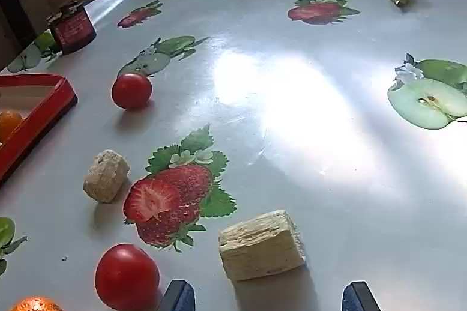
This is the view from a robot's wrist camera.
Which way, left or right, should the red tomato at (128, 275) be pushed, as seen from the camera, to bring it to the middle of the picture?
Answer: Right
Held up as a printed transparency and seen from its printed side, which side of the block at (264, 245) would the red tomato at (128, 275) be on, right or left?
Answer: Left
